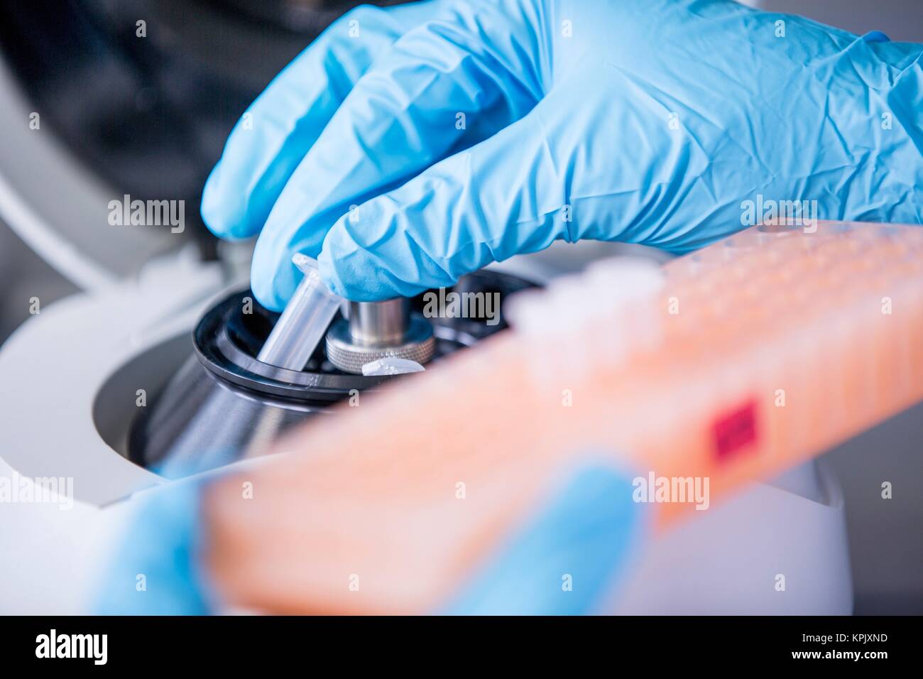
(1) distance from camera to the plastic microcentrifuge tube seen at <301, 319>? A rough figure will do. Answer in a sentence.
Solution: I'd estimate 31 cm.
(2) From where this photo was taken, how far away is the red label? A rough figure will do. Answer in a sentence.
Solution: The camera is 23 cm from the red label.
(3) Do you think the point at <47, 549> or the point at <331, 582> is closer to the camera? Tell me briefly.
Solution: The point at <331, 582>, it seems.
